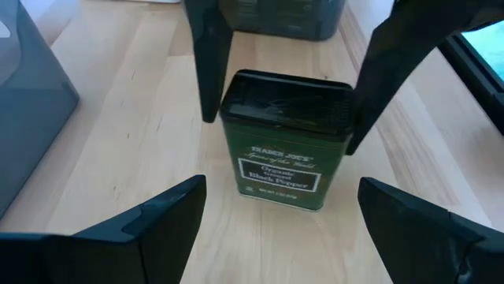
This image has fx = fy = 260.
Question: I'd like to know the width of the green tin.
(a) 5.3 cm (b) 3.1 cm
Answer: a

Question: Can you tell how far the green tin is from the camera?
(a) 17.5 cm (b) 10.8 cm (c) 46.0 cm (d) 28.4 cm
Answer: b

